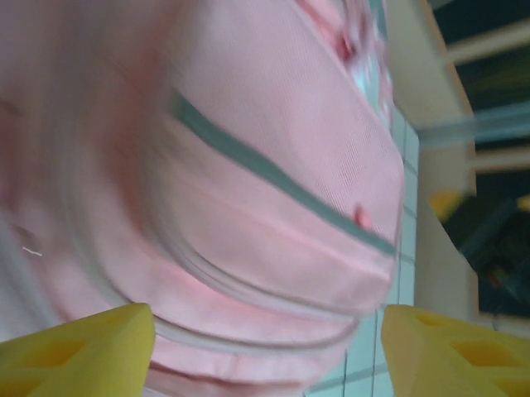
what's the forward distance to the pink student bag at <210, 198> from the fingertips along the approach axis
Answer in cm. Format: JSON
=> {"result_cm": 6.1}
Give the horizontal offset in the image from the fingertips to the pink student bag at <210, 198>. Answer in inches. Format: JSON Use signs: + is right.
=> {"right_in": -1.0}
